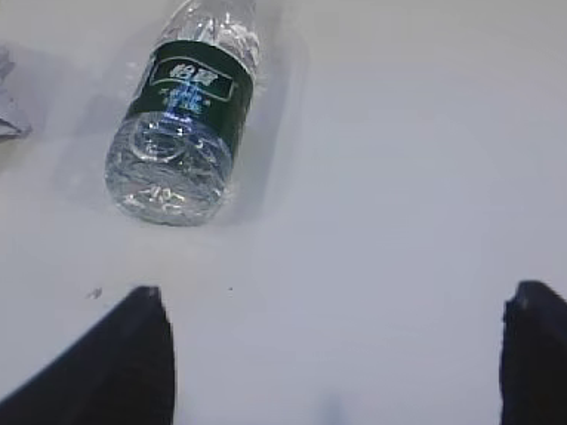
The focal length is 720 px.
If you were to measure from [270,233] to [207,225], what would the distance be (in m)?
0.034

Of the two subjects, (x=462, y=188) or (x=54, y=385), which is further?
(x=462, y=188)

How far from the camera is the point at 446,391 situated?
13.41 inches

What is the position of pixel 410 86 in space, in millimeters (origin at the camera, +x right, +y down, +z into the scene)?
(80, -79, 448)

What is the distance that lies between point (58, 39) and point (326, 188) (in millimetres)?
209

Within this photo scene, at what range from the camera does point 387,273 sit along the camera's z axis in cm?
37.5

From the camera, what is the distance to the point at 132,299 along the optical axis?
0.371 feet

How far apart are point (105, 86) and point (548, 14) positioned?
0.983ft

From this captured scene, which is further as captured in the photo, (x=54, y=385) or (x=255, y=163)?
(x=255, y=163)

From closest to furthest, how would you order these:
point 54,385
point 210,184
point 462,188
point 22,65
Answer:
point 54,385, point 210,184, point 462,188, point 22,65

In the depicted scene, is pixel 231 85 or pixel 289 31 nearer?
pixel 231 85

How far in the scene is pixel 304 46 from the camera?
471mm

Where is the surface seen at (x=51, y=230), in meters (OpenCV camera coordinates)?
(-0.121, 0.009, 0.396)

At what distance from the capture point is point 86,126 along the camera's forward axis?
435 millimetres

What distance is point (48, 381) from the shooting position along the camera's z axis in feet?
0.299

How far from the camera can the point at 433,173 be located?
1.343ft

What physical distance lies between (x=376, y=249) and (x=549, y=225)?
9.7cm

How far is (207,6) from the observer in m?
0.417

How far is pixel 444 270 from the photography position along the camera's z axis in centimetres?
37.5

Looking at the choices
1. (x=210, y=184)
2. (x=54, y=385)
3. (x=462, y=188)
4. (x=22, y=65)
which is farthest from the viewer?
(x=22, y=65)

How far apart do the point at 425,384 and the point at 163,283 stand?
0.454ft

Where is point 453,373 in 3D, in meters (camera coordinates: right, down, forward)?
(0.080, 0.076, 0.345)

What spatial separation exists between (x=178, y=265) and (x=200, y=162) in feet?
0.188
